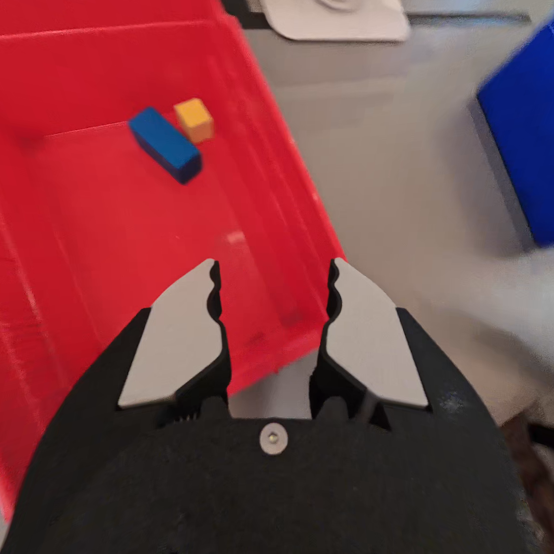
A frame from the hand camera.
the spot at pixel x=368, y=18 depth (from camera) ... 34 cm.
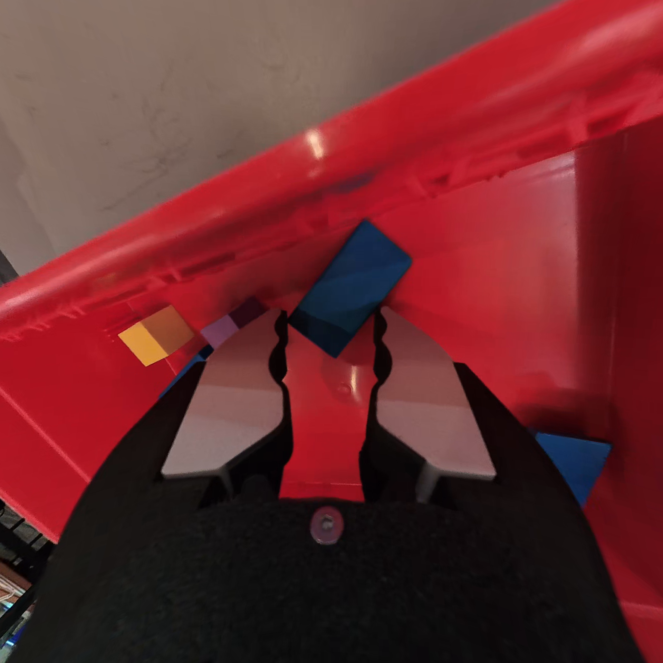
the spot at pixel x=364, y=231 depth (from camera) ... 12 cm.
